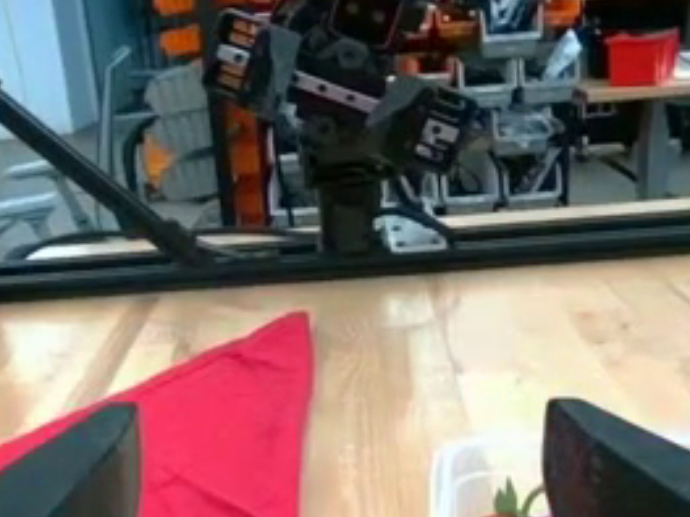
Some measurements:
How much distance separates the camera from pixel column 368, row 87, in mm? 580 mm
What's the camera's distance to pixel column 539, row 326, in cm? 63.1 cm
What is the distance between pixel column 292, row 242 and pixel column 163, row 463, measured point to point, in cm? 37.2 cm
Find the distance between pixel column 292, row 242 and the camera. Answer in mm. 807 mm
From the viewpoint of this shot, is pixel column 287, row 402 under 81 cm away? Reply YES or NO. YES
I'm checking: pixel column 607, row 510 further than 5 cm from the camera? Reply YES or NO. YES
